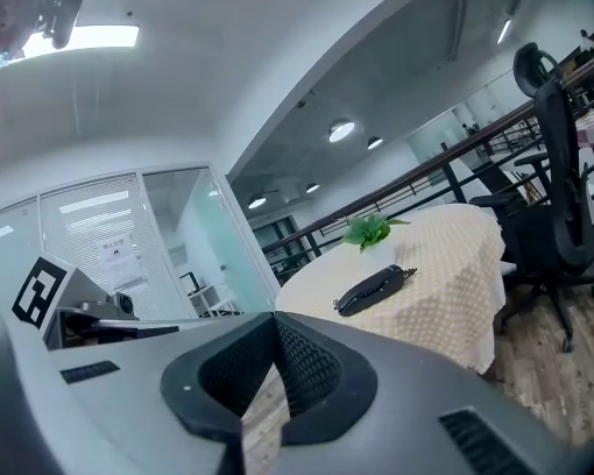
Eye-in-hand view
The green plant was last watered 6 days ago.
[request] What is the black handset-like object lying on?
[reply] The table with the checkered cloth
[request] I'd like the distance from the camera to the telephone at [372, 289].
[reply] Approximately 0.42 m.
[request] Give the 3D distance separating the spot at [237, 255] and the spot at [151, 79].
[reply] I'd say 2.69 m.
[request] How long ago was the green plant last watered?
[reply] 6 days ago
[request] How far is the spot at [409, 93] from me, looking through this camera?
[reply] The depth is 3.68 m.
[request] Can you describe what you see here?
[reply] A tilted view of an office with a black handset and a green plant on a cloth-covered round table, a black office chair, a railing and glass partitions.
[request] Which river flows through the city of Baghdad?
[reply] The Tigris flows through Baghdad.
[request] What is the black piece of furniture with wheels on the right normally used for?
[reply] It is used for sitting on, usually while working at a desk.
